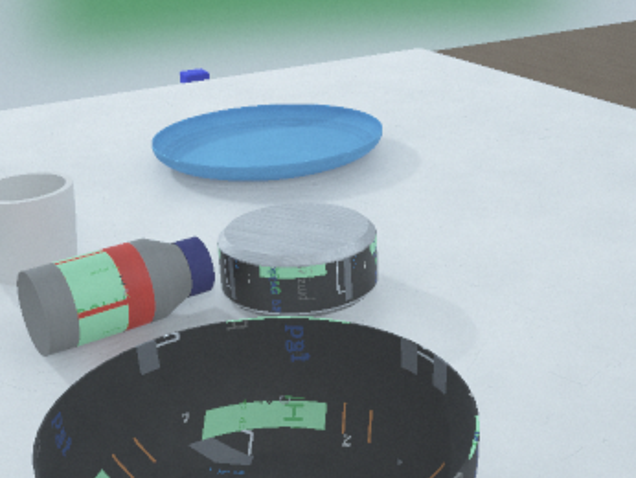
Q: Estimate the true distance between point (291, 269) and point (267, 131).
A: Approx. 0.358 metres
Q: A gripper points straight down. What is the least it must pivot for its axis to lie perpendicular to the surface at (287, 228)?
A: Approx. 0 degrees
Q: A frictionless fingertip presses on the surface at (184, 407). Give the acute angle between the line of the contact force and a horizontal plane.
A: Approx. 25 degrees
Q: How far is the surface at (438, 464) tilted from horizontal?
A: Approx. 60 degrees
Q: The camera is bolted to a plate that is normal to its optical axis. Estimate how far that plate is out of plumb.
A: Approx. 22 degrees
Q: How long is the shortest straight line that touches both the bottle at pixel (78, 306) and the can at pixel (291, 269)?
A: Approx. 0.006 metres
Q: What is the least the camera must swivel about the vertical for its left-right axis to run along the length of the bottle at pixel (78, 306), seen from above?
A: Approx. 34 degrees
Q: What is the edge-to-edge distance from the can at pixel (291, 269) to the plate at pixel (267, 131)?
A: Approx. 0.122 metres
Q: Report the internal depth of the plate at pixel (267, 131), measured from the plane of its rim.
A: Approx. 0.016 metres
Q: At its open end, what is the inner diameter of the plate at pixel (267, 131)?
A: Approx. 0.179 metres
